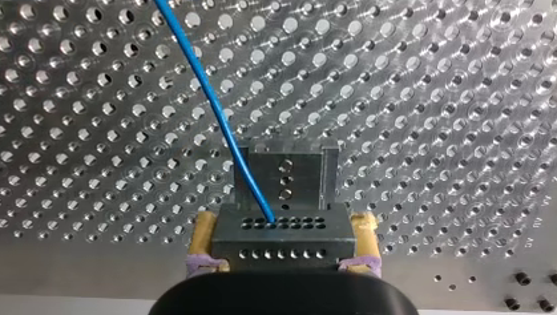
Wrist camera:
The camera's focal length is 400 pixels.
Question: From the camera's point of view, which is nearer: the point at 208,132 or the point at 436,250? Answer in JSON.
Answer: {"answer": "point at 208,132"}

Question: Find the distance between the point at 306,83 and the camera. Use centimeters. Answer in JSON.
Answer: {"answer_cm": 26.5}

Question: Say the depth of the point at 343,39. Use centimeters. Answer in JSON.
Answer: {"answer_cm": 25.2}

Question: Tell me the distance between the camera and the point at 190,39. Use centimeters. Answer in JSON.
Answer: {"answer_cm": 25.2}

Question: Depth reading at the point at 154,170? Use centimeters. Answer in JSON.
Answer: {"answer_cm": 29.5}

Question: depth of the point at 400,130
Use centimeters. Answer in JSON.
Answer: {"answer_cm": 27.9}

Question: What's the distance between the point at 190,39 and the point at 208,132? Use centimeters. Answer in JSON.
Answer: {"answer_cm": 6.3}

